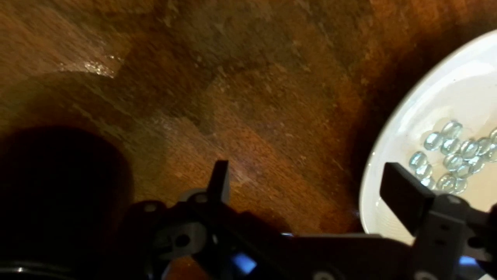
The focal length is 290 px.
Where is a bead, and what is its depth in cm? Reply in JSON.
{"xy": [433, 141], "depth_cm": 25.5}
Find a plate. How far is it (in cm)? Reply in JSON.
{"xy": [452, 94], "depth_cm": 24.0}
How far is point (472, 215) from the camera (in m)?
0.110
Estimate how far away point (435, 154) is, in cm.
26.4
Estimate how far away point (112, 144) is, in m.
0.169
